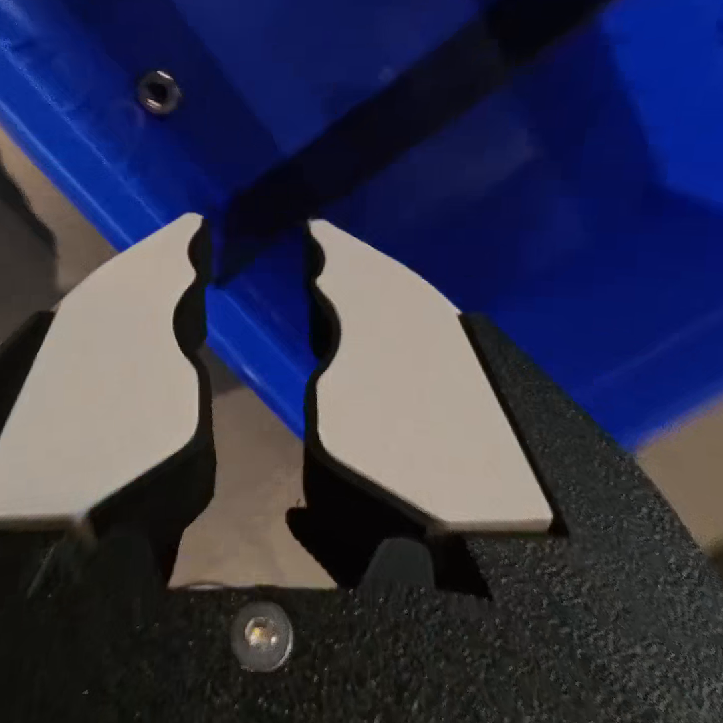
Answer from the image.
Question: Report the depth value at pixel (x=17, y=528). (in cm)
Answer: 5.9

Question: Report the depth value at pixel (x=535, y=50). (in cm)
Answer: 16.3

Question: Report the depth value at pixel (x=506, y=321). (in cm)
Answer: 29.6

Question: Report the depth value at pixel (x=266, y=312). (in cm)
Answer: 21.2

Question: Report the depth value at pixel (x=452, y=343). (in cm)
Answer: 9.2

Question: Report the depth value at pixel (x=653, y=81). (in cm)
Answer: 24.5

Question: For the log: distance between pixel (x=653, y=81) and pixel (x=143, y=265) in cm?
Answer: 24.7

